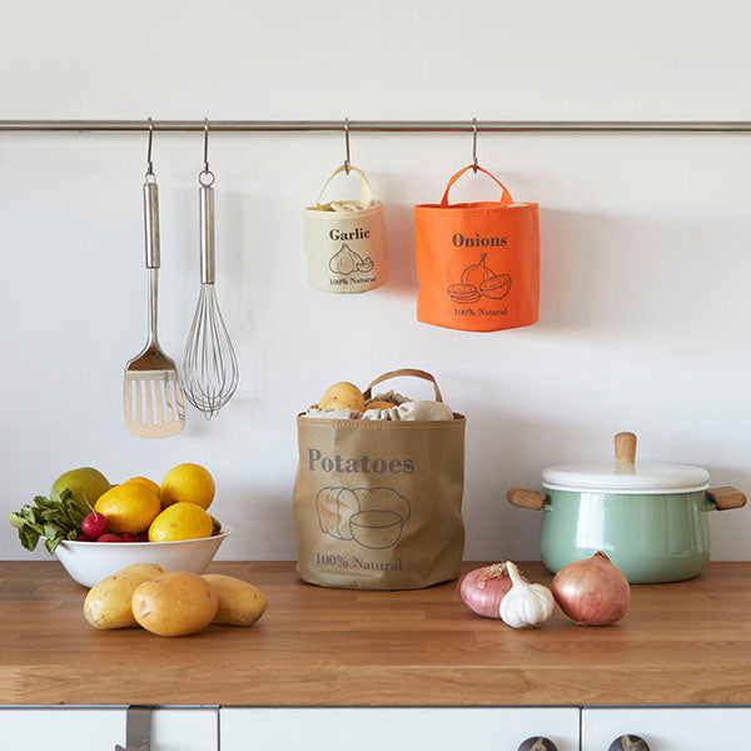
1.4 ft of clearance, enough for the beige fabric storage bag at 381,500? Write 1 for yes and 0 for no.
1

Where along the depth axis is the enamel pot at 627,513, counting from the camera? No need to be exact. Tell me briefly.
Maybe 6 ft.

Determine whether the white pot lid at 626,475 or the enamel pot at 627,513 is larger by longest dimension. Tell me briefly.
I think the enamel pot.

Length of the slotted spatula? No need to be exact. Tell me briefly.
Estimated 1 ft.

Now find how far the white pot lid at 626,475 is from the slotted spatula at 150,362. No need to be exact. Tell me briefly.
It comes to 2 ft.

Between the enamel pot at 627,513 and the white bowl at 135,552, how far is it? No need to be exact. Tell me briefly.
I get 2 ft.

